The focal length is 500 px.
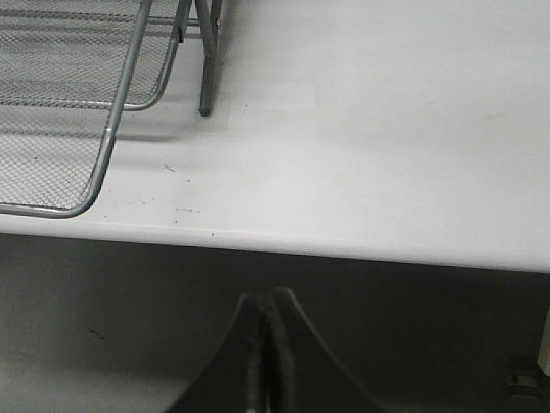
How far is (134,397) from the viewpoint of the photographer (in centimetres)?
105.9

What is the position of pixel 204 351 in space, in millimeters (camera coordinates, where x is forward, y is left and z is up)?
(1087, 150, -310)

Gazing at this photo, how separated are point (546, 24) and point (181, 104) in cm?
33.7

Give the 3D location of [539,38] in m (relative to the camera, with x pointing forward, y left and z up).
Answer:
(0.455, -0.235, 0.150)

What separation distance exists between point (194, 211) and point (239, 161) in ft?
0.188

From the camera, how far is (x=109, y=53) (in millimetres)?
465

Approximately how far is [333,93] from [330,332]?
2.381 ft

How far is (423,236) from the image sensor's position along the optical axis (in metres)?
0.387

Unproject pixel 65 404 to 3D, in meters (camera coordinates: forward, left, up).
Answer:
(1.065, 0.439, -0.415)

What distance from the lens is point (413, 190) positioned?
403mm

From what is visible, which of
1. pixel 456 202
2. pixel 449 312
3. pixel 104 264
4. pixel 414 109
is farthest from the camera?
pixel 104 264

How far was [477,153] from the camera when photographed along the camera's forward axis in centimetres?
41.2

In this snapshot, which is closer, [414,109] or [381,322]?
[414,109]

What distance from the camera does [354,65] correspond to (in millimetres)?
454

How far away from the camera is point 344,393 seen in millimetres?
73

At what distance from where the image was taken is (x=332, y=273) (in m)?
1.030

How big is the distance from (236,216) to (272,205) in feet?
0.098

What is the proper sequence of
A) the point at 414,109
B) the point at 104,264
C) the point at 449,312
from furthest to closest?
the point at 104,264 → the point at 449,312 → the point at 414,109

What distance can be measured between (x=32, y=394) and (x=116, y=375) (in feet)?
0.600

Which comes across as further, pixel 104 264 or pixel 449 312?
pixel 104 264

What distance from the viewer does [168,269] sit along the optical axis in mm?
1152

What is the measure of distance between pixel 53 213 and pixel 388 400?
2.886ft

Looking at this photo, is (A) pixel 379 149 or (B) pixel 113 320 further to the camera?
(B) pixel 113 320
